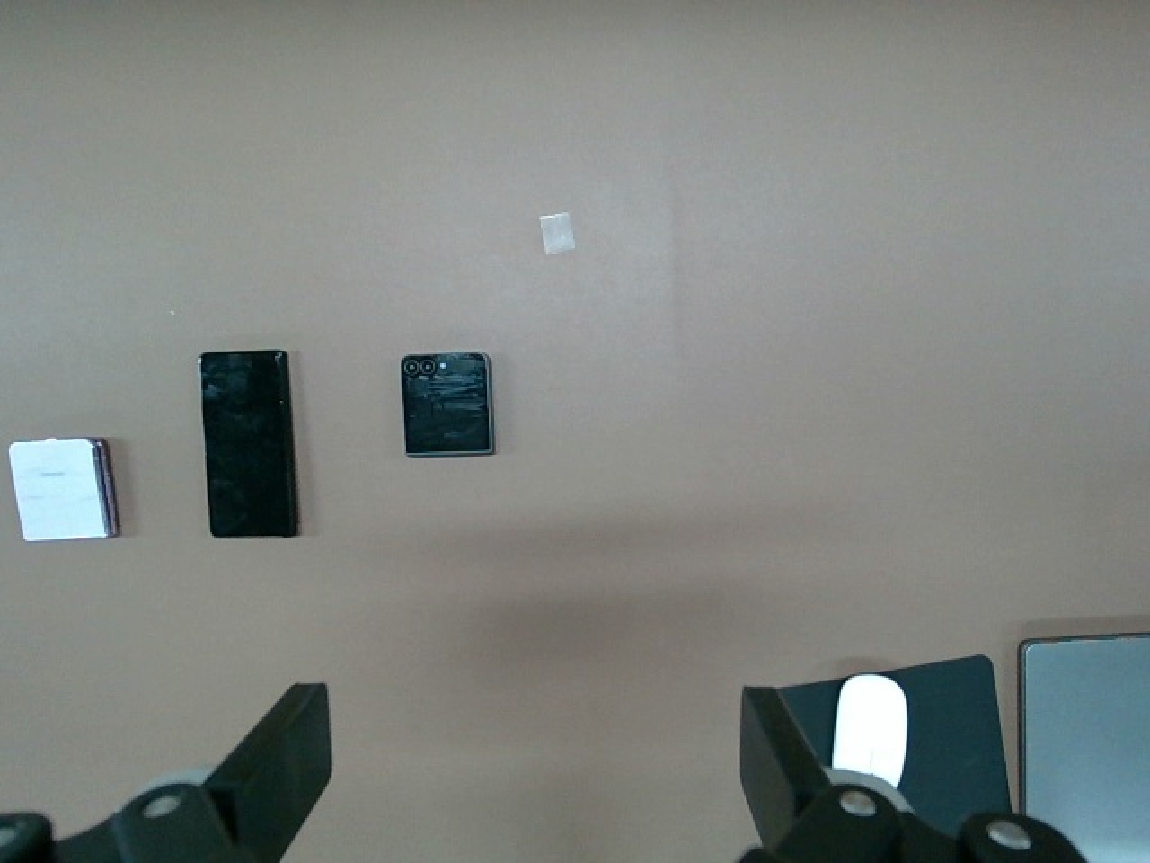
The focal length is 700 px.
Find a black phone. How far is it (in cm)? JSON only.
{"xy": [245, 387], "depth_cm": 57.6}
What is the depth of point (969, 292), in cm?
55.1
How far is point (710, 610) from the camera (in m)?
0.591
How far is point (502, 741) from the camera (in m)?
0.612
